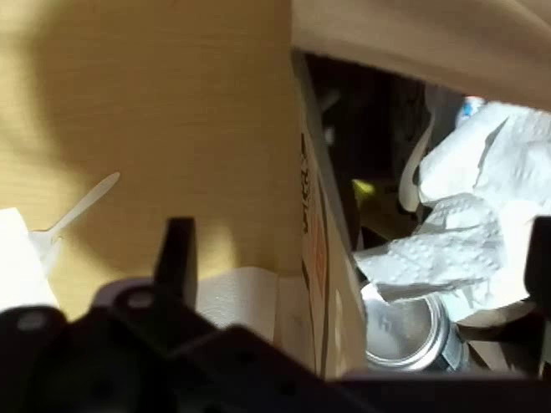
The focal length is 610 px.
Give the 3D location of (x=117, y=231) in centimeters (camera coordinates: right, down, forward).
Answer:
(-15.6, 2.5, 60.0)

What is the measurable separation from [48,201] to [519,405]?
55.6cm

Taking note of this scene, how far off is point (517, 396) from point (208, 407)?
0.047m

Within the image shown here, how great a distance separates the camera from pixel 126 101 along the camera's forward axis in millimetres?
540

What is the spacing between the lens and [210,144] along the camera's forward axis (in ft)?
1.824

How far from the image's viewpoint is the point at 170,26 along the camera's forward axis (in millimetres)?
509

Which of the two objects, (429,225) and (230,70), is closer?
(429,225)

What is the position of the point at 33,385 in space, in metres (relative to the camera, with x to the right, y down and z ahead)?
(-0.037, 0.027, 0.093)

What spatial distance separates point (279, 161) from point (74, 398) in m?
0.457

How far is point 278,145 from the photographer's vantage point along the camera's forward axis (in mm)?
555

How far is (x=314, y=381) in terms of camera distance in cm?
8.9

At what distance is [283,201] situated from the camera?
58.0 centimetres

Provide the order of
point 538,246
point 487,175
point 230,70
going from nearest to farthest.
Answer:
point 538,246 < point 487,175 < point 230,70

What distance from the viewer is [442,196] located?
1.040 feet

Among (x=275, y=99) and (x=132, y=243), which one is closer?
(x=275, y=99)

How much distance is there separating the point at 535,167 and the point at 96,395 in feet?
0.842

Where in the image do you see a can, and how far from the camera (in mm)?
(407, 331), 319 mm

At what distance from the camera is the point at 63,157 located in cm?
56.6
